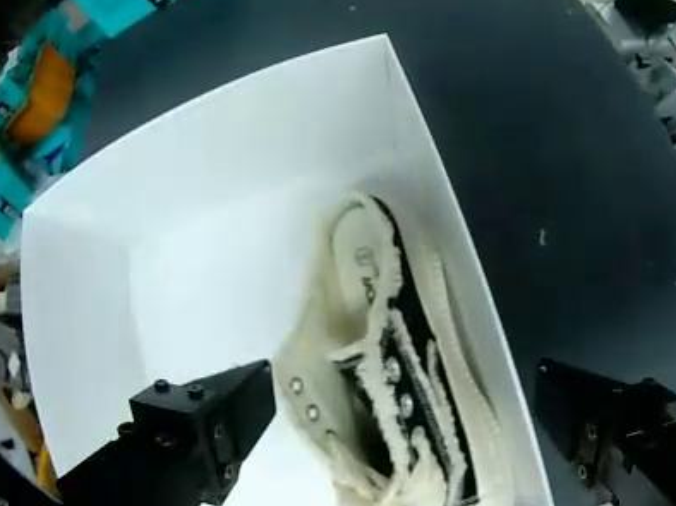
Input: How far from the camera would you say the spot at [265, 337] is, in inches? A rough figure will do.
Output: About 11in.
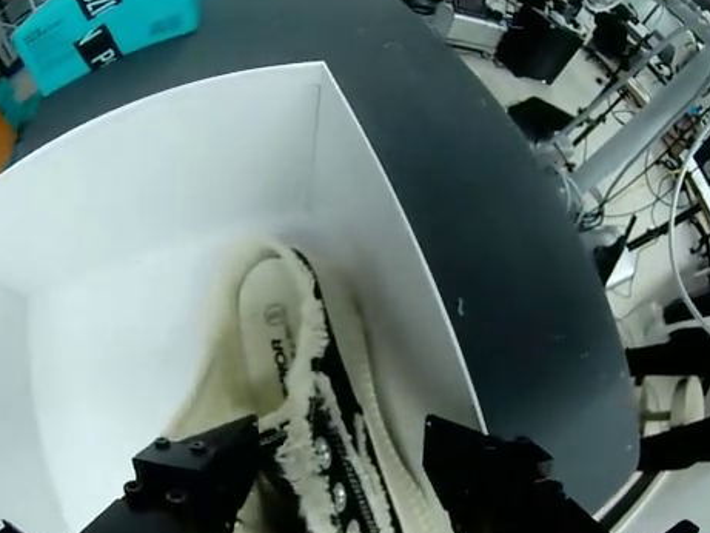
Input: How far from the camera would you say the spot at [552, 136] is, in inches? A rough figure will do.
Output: About 40in.
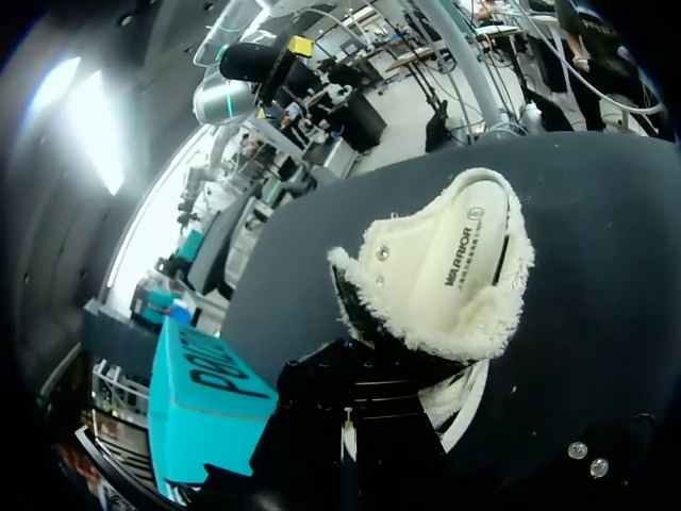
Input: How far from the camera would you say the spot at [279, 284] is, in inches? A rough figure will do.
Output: About 16in.
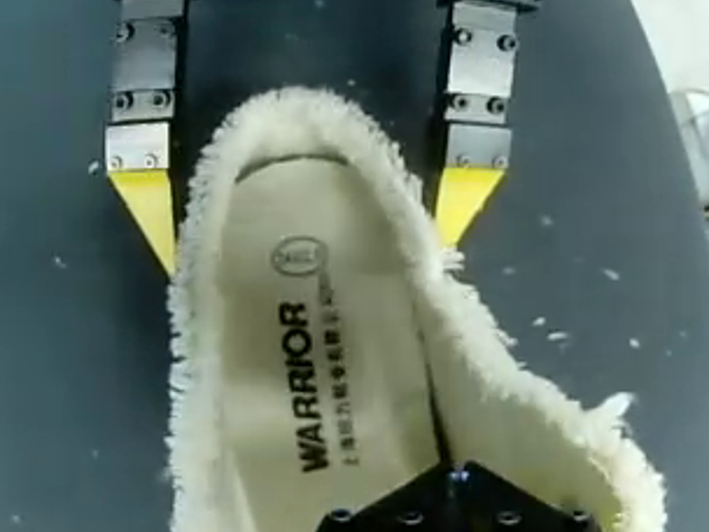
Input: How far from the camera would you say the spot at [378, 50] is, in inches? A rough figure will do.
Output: About 8in.
